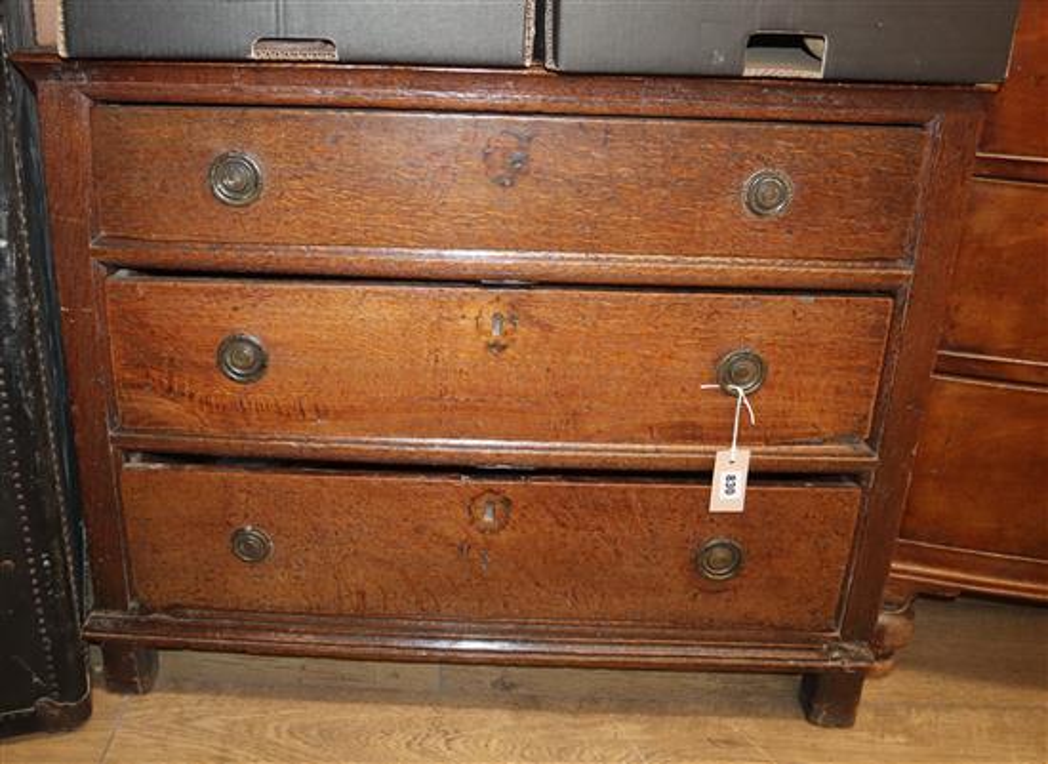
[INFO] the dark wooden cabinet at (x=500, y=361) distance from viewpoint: 170.3 cm.
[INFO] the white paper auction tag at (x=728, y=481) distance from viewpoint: 175.2 cm.
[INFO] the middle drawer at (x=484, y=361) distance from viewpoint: 170.3 cm.
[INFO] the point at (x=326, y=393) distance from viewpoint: 172.0 cm.
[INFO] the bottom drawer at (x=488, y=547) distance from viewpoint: 179.6 cm.
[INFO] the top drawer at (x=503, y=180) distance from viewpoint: 162.5 cm.
